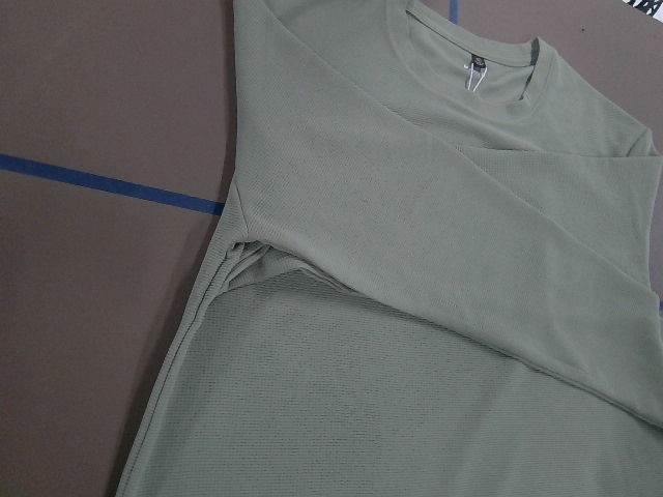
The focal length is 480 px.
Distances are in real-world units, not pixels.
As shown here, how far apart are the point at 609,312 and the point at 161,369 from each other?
0.420 m

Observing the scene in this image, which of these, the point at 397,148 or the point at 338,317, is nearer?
the point at 338,317

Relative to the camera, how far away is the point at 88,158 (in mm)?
324

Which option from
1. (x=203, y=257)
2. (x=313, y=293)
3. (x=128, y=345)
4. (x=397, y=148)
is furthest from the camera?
(x=397, y=148)

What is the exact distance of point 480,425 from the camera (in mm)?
395

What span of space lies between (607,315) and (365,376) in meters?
0.272

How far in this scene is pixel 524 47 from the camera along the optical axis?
523 mm

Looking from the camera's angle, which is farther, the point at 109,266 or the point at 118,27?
the point at 118,27

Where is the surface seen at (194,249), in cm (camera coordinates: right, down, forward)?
(-9.7, -0.2, 33.9)

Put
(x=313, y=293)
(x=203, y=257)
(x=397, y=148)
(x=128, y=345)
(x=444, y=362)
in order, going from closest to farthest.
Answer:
1. (x=128, y=345)
2. (x=203, y=257)
3. (x=313, y=293)
4. (x=444, y=362)
5. (x=397, y=148)

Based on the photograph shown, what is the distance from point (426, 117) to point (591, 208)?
0.683 ft

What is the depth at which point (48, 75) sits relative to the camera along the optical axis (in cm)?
32.7

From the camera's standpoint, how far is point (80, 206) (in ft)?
1.037

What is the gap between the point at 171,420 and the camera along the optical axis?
1.011 feet

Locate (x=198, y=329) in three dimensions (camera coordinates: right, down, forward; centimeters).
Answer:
(-9.1, 5.3, 32.8)

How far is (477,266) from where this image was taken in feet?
1.402

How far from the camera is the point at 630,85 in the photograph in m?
0.589

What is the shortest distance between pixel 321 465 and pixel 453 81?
0.364 meters

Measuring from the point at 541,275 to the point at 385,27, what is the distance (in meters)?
0.275

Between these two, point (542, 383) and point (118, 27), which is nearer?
point (118, 27)

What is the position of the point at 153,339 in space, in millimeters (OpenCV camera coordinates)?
(-117, 57, 315)

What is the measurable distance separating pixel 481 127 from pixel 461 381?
0.787 ft

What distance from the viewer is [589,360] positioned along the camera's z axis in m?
0.454
